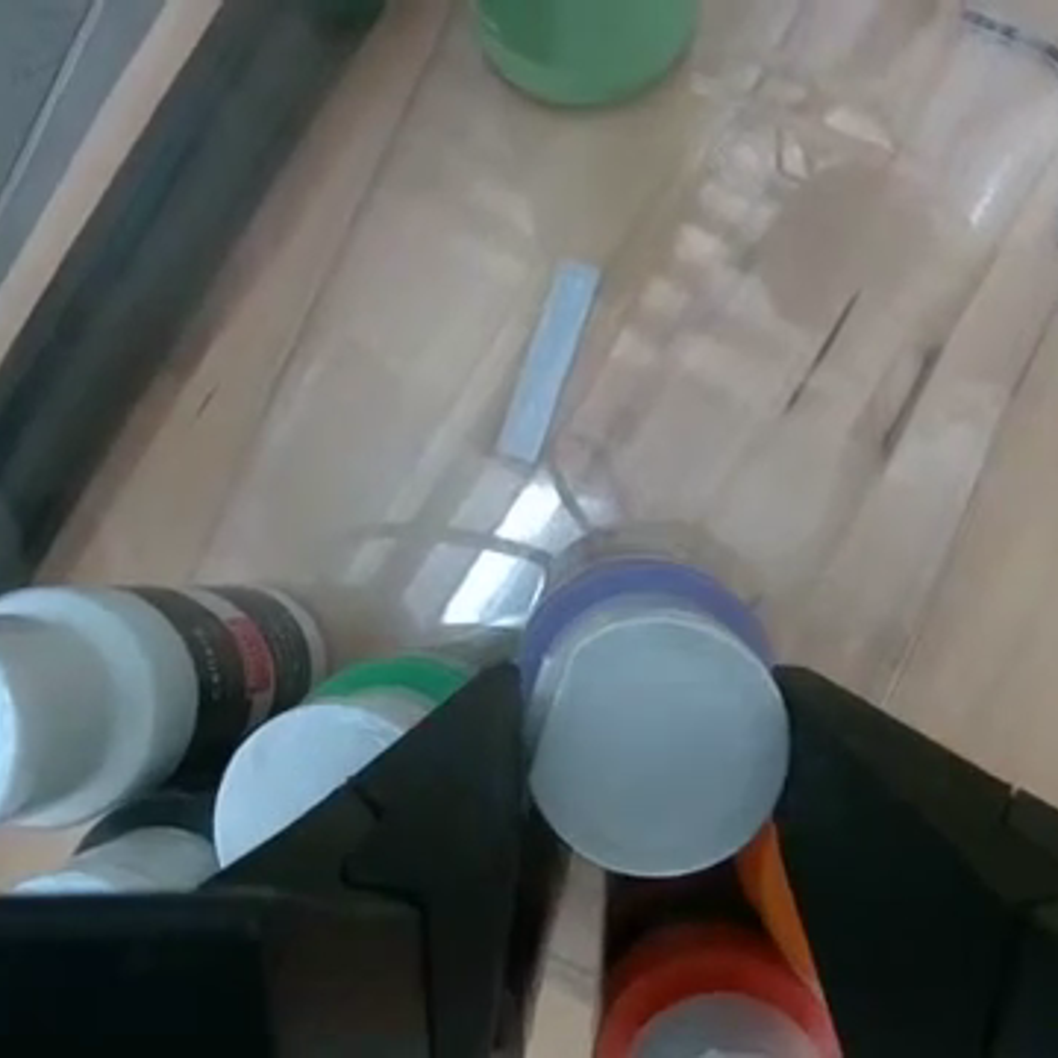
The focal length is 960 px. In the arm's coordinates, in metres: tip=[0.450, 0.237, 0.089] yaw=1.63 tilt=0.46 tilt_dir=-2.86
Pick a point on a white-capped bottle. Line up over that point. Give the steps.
White-capped bottle: at (648, 721)
Spot straight below the gripper: (667, 706)
Error right in the image ≈ -0.001 m
Error up in the image ≈ 0.000 m
Image right, in the arm's axes = (cos(yaw), sin(yaw)) = (cos(1.63), sin(1.63)) = (-0.059, 0.998)
Image up, in the arm's axes = (-sin(yaw), cos(yaw)) = (-0.998, -0.059)
Move = error right * image right + error up * image up = -0.001 * (-0.059, 0.998) + 0.000 * (-0.998, -0.059) = (0.000, -0.001) m
Goal = tip + move = (0.450, 0.237) + (0.000, -0.001) = (0.450, 0.236) m
Length of the move = sqrt(0.000^2 + (-0.001)^2) = 0.001 m
Lined up before the move (within 0.02 m)? 0.001 < 0.02, so yes
